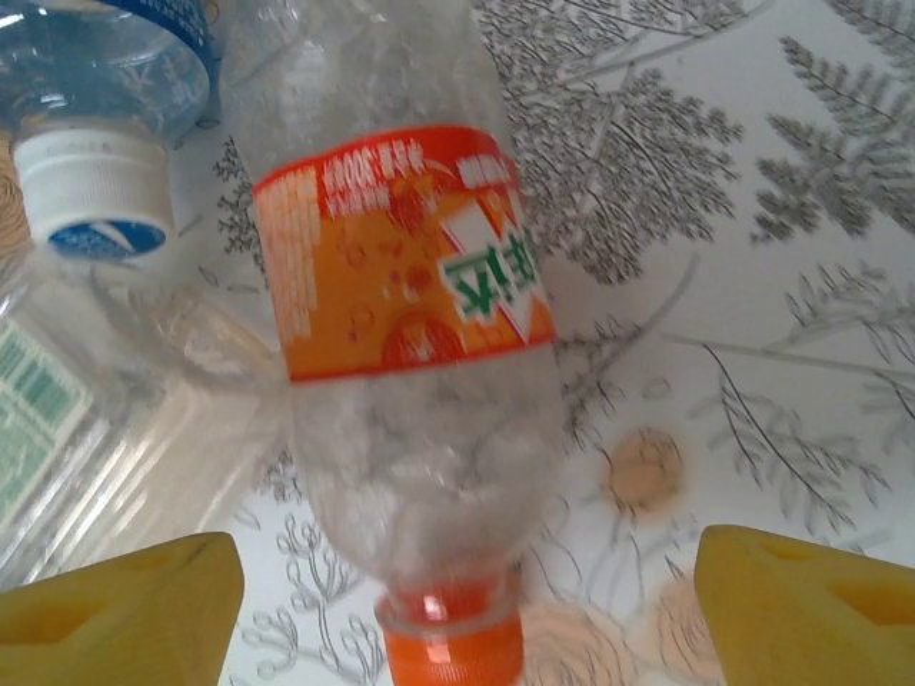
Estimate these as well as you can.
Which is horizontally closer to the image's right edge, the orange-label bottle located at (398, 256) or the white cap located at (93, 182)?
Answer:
the orange-label bottle
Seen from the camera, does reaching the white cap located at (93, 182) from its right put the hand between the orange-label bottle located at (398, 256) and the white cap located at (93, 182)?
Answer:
yes
